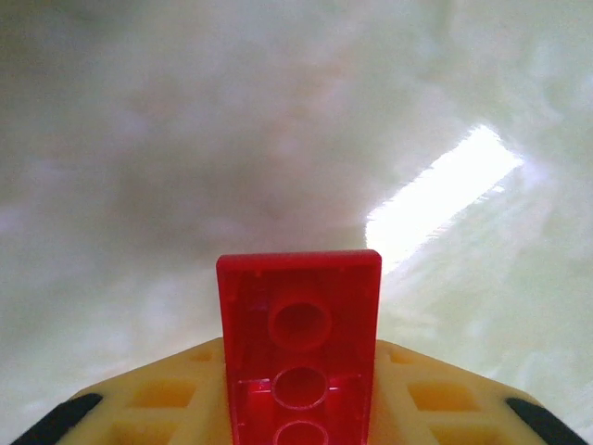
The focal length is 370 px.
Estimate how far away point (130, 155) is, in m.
0.106
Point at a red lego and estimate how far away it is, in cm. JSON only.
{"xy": [299, 311], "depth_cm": 7.1}
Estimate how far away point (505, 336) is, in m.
0.132
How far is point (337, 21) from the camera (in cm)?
9.6
